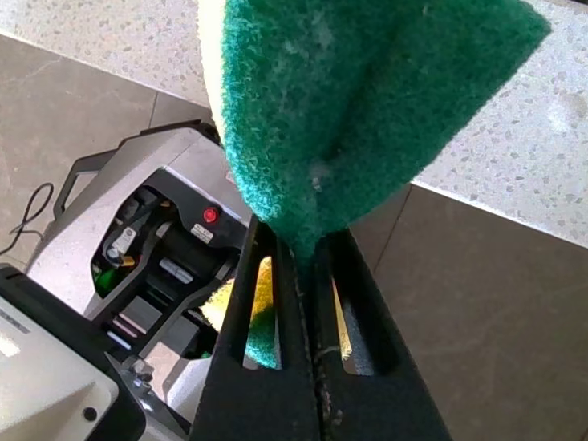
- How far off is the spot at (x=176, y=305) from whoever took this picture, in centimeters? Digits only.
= 106.1
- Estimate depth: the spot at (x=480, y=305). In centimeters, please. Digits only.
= 136.1
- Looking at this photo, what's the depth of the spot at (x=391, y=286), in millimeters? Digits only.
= 1378
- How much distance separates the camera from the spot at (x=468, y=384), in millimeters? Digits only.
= 1399
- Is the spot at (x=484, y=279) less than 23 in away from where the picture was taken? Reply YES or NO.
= NO
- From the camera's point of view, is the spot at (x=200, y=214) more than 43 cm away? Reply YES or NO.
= YES
